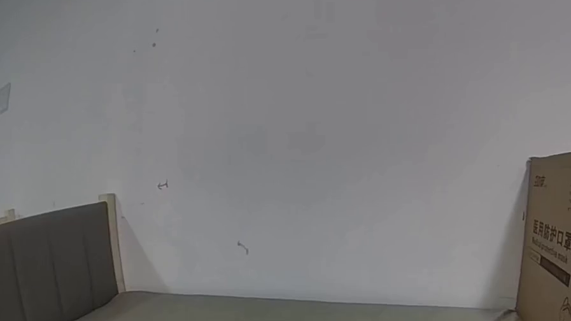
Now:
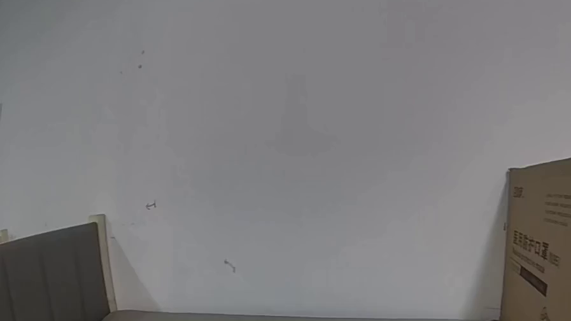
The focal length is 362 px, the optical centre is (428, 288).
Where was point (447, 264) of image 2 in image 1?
[465, 252]
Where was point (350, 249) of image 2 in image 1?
[366, 234]
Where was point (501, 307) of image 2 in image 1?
[518, 297]
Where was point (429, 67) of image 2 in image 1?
[452, 52]
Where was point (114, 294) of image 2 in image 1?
[123, 275]
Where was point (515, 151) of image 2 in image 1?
[537, 140]
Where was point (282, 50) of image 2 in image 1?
[301, 31]
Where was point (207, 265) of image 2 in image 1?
[219, 247]
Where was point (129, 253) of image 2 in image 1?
[139, 234]
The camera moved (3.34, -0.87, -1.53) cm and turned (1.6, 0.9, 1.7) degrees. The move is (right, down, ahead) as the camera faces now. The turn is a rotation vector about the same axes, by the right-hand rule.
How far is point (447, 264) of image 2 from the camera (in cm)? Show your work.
Same point in image 1: (465, 252)
Lens distortion: small
Without the rotation = (465, 252) rotated by (-1.6, -0.9, -1.7) degrees = (458, 261)
Shift in x = 458 - 447 = 11 px
Pixels from centre = 458 - 428 = 30 px
Depth = (focal length * move right - pixels from centre * move ahead) / shift = (362 * 3.34 - 30 * (-1.53)) / 11 = (1209.08 - (-45.9)) / 11 = 1254.98 / 11 = 114.1 cm
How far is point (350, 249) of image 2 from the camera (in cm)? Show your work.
Same point in image 1: (366, 234)
Lens distortion: small
Without the rotation = (366, 234) rotated by (-1.6, -0.9, -1.7) degrees = (359, 246)
Shift in x = 359 - 350 = 9 px, too small to triangulate
Depth ≈ 112.4 cm
